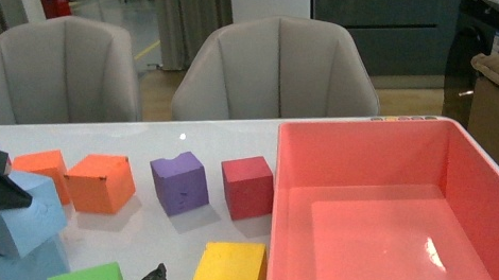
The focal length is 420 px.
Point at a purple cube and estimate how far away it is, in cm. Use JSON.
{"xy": [179, 180], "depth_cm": 55.6}
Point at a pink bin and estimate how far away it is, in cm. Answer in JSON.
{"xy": [403, 235], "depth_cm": 52.8}
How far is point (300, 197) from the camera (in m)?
0.606
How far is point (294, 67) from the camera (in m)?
1.024
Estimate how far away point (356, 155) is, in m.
0.605
